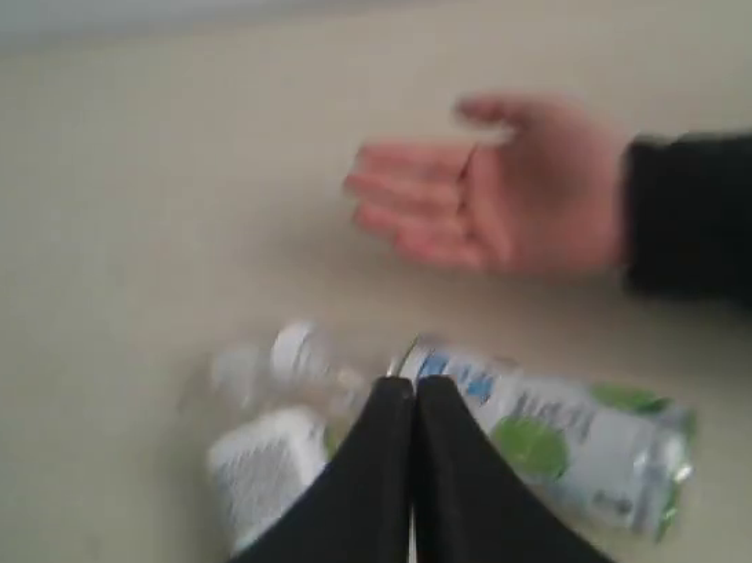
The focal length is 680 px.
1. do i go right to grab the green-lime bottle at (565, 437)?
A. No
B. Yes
B.
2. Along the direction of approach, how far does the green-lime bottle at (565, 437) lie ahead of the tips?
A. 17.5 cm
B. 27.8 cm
A.
